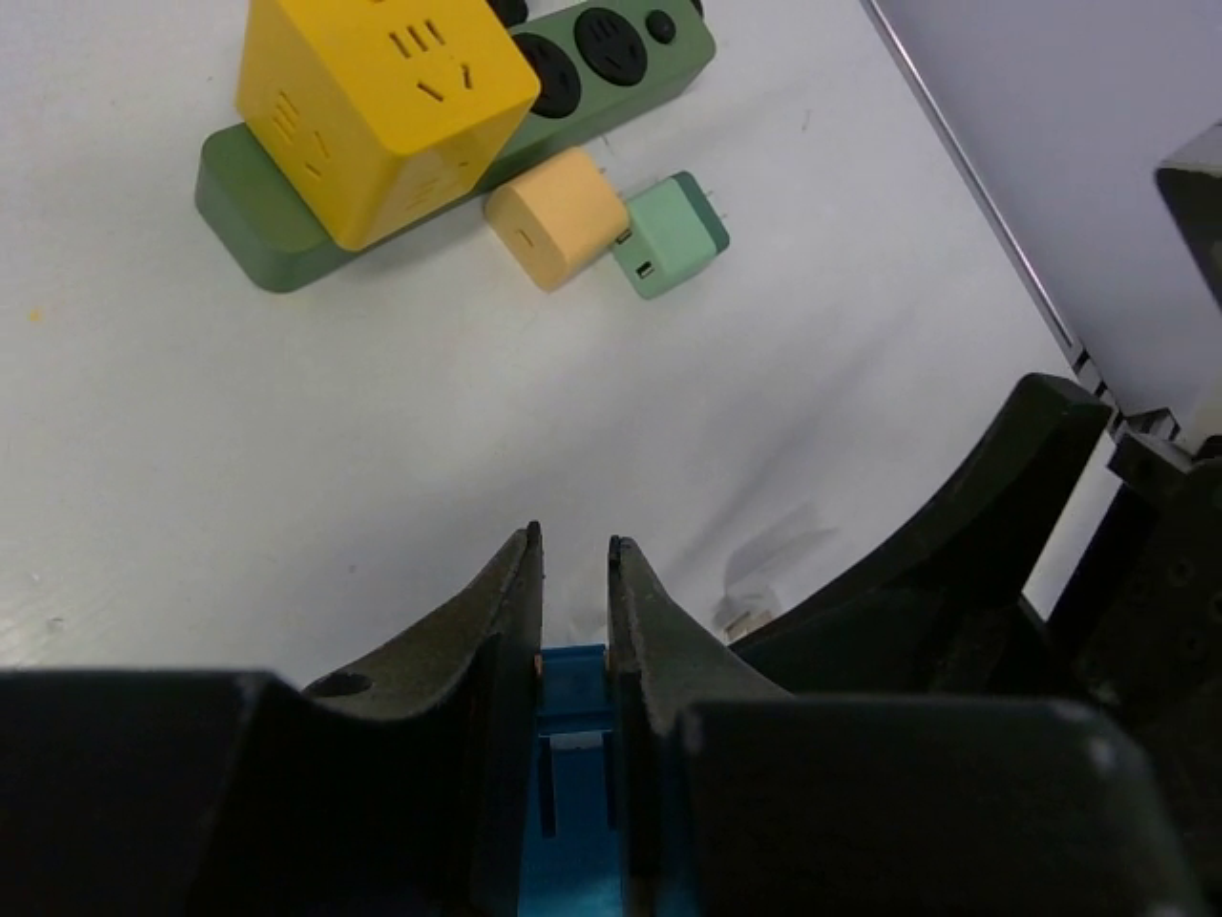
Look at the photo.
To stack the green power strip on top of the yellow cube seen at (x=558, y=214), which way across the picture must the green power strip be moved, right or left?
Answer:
Right.
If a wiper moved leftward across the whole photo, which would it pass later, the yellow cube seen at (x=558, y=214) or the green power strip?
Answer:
The green power strip.
